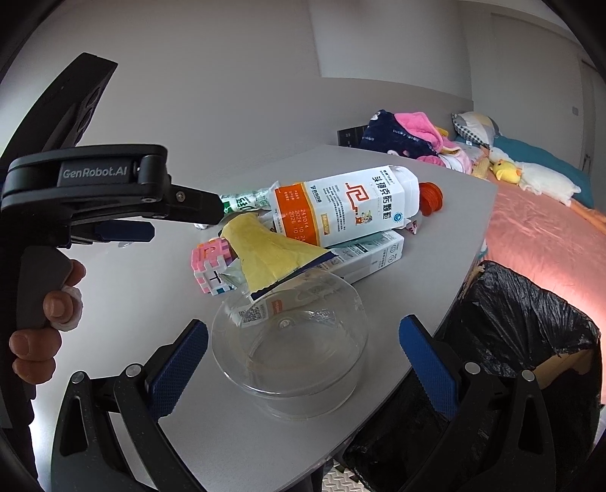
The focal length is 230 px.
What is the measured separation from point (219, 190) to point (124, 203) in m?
0.43

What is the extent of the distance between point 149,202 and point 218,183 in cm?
46.2

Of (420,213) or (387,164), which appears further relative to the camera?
(387,164)

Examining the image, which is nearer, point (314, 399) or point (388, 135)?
point (314, 399)

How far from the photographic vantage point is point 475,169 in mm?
1008

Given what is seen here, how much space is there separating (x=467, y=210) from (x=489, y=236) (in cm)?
56.9

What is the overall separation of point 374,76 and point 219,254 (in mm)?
869

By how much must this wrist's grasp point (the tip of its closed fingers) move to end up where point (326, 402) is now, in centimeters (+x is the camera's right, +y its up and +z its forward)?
(1.4, -6.0, 0.0)

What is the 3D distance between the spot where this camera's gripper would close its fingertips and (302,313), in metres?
0.04

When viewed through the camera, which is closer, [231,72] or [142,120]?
[142,120]

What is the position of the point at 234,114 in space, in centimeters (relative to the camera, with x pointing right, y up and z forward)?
(-15.5, 31.8, 44.0)

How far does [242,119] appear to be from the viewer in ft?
1.50

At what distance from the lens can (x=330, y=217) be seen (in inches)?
7.43

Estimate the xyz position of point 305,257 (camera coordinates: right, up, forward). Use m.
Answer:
(0.001, -0.002, 0.123)

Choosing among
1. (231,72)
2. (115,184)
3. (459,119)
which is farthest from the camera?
(459,119)

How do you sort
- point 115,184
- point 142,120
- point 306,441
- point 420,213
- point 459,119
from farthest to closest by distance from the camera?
1. point 459,119
2. point 142,120
3. point 420,213
4. point 306,441
5. point 115,184

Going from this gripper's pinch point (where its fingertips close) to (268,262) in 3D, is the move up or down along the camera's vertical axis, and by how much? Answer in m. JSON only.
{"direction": "up", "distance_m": 0.033}

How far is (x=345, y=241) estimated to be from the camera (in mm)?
206

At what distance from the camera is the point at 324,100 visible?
575 millimetres

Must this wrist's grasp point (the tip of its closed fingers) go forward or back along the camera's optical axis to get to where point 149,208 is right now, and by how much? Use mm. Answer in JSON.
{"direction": "back", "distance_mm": 47}

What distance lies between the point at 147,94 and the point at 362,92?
0.67 m

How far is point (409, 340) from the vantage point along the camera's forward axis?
0.09 m

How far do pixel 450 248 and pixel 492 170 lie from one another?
145.7 cm

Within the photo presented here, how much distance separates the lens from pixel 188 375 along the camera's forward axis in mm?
80

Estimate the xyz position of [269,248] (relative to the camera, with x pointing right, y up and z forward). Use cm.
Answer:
(-2.0, 0.4, 13.5)

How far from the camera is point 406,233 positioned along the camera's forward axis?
25.6 cm

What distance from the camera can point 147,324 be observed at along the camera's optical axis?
0.20 metres
